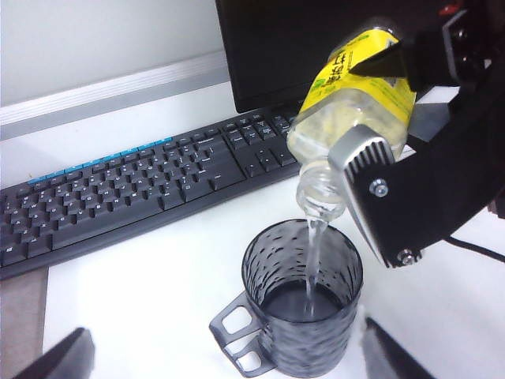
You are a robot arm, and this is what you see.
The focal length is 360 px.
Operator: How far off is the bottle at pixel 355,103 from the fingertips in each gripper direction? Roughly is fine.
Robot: Right by 0.06 meters, up by 0.03 meters, forward by 0.13 meters
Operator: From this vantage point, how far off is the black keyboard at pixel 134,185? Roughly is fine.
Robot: About 0.42 meters
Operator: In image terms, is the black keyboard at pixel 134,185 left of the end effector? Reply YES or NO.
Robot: YES
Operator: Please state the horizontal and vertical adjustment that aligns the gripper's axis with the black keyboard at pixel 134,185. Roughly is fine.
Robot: Left by 0.14 meters, down by 0.12 meters
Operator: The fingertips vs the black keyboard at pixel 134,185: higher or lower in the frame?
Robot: Lower
